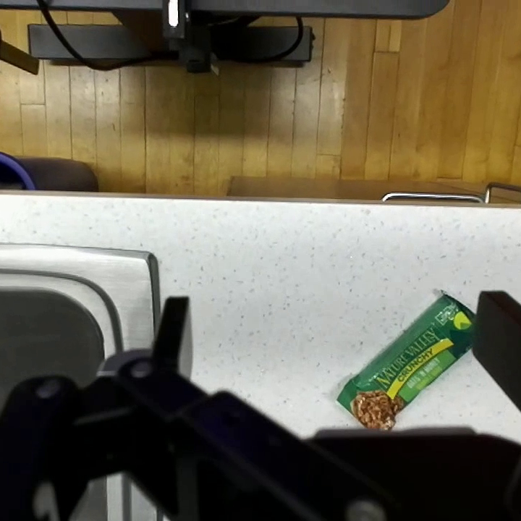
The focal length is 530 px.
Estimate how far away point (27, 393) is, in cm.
10.6
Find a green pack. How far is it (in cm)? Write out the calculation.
Location: (420, 355)
Edges: (357, 417), (466, 307)
Span in pixels = √((466 - 357)² + (417 - 307)²) = 155 px
Real span ≈ 12.5 cm
Distance = focal length · real span / span in pixels = 530 · 12.5 / 155 = 42.7 cm
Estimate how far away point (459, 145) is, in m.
1.274
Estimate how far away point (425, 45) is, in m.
1.219
